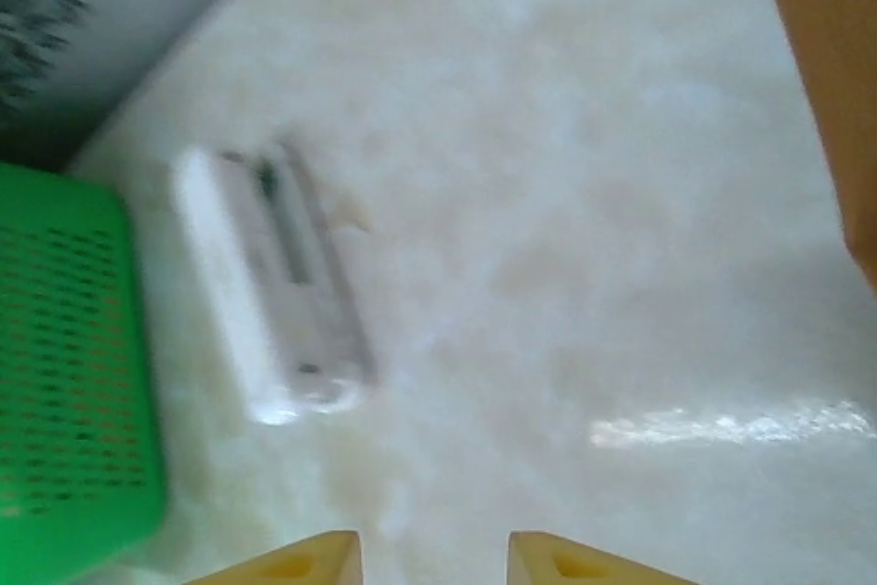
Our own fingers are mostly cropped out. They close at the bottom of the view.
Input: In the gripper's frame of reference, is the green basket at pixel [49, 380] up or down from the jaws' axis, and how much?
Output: Down: 10.7 centimeters.
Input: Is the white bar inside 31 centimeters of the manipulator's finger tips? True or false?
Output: True.
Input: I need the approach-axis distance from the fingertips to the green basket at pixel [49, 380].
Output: 21.4 centimeters.
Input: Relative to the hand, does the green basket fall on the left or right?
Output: Left.
